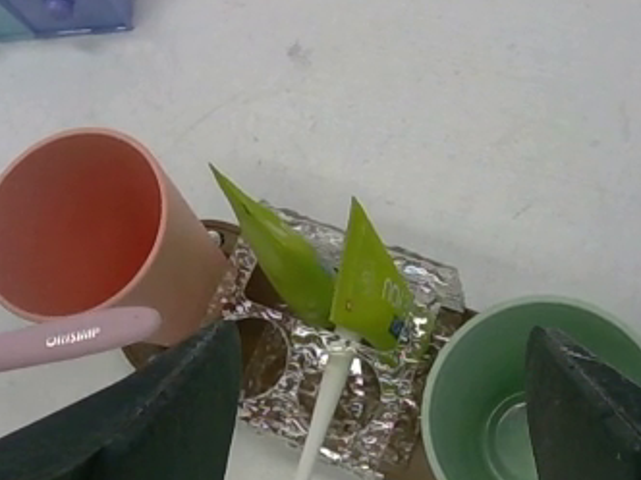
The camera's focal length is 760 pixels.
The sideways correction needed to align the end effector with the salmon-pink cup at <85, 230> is 15.3 centimetres to the left.
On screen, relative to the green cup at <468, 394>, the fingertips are higher.
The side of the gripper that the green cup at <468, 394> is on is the right.
